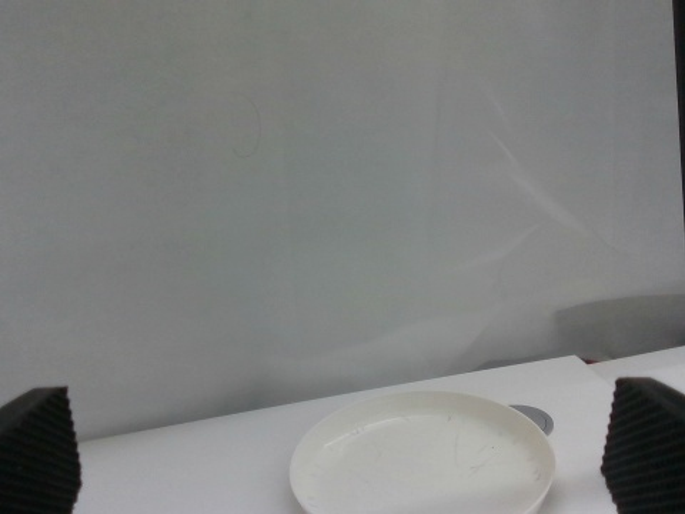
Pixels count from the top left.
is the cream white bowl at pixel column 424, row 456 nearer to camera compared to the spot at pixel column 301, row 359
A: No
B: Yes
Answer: B
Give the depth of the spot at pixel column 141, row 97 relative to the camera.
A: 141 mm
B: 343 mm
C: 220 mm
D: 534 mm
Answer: D
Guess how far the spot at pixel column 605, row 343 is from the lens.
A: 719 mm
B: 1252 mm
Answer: A
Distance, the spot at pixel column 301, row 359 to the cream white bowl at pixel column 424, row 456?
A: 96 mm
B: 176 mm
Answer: B
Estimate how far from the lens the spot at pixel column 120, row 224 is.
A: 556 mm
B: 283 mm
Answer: A
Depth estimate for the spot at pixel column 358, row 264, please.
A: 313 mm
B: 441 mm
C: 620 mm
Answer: C
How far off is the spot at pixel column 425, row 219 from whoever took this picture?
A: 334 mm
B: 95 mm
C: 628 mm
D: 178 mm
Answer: C
